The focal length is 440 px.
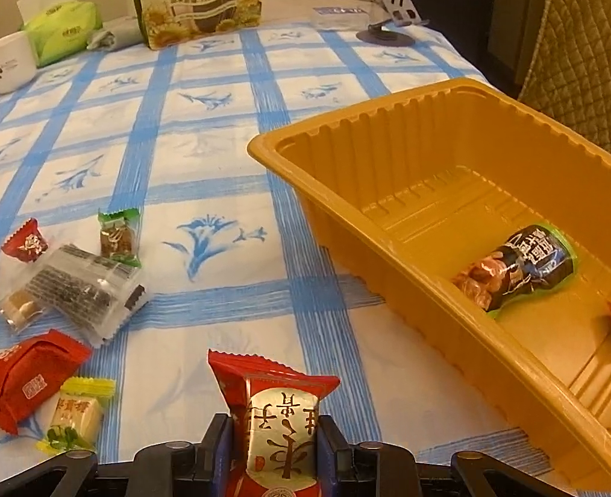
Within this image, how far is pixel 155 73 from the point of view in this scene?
528 mm

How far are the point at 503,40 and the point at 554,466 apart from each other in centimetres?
303.9

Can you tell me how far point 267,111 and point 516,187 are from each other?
0.236 meters

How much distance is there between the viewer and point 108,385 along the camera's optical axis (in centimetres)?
19.6

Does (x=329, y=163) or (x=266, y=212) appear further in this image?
(x=266, y=212)

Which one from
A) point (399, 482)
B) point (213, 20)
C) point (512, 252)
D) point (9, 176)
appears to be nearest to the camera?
point (399, 482)

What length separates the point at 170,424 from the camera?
0.625 ft

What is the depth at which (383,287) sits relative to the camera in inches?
9.02

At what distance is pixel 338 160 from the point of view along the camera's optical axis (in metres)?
0.275

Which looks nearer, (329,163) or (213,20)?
(329,163)

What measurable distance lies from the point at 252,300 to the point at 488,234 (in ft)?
0.541

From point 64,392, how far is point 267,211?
174 millimetres

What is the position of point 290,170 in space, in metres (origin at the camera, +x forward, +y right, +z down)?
(0.221, -0.007, -0.039)

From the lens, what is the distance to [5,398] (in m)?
0.172

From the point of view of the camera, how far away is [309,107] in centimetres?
42.8

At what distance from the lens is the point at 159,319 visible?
0.774 ft

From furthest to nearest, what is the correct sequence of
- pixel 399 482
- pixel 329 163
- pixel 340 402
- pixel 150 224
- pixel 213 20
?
pixel 213 20 → pixel 150 224 → pixel 329 163 → pixel 340 402 → pixel 399 482

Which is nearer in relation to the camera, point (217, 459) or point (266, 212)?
point (217, 459)

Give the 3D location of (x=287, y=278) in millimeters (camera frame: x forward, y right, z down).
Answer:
(259, -10, 17)

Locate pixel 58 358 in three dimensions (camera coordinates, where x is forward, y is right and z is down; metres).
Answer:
(0.198, -0.124, 0.052)

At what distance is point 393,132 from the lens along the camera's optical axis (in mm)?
297

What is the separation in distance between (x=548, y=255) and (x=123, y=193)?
0.984 ft

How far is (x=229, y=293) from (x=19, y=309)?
128 millimetres
